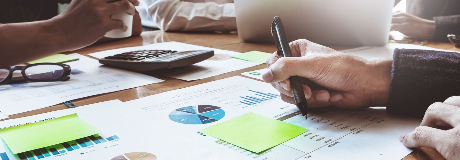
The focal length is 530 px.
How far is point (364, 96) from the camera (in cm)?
54.8
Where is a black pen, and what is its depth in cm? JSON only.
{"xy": [287, 53], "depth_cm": 57.7}
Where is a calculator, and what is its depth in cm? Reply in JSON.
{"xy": [155, 59], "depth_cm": 70.9}
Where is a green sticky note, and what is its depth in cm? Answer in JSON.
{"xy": [254, 132], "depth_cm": 50.2}
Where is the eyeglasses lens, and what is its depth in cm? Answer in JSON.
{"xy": [44, 72], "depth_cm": 73.2}
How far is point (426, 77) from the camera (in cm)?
53.2
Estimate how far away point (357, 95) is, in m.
0.55
